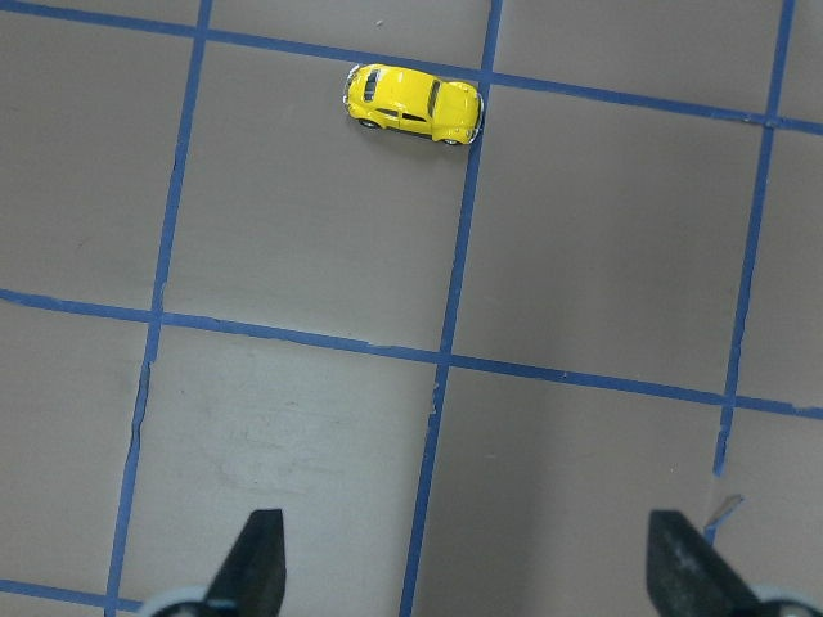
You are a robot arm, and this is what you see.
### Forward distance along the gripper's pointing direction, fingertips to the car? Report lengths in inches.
12.7

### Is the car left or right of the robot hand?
left

